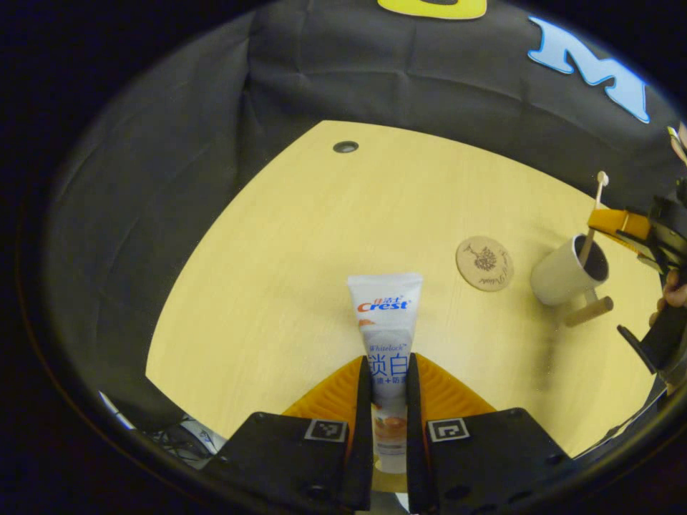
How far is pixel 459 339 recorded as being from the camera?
23.4 centimetres

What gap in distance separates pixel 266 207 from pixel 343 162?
187mm

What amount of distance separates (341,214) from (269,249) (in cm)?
12.8

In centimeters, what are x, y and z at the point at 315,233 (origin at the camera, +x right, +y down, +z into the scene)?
(-4.3, -4.0, 33.9)

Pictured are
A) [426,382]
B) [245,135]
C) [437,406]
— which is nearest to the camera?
[437,406]

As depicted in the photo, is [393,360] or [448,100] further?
[448,100]

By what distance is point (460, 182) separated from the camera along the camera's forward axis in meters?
0.37

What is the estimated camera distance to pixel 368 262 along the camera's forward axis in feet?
1.00

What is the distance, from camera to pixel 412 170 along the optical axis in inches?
15.82

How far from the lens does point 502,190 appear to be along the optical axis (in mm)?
349

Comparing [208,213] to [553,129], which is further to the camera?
[208,213]

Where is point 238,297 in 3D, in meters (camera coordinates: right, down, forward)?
(-0.148, 0.062, 0.292)

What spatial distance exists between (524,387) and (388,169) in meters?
0.48

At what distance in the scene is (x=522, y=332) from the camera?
0.722 feet

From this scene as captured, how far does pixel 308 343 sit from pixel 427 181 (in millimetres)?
360

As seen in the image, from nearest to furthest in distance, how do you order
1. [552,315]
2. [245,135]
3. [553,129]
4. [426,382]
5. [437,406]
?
[437,406] < [426,382] < [552,315] < [553,129] < [245,135]

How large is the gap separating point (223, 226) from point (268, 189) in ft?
0.37

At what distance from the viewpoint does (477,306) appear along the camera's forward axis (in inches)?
9.87

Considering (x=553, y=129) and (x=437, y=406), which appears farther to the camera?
(x=553, y=129)

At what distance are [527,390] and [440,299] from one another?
20.1 cm

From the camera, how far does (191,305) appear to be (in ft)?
0.95

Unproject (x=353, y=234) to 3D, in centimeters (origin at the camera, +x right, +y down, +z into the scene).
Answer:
(1.4, -3.7, 33.2)

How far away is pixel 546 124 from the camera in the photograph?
0.34 metres
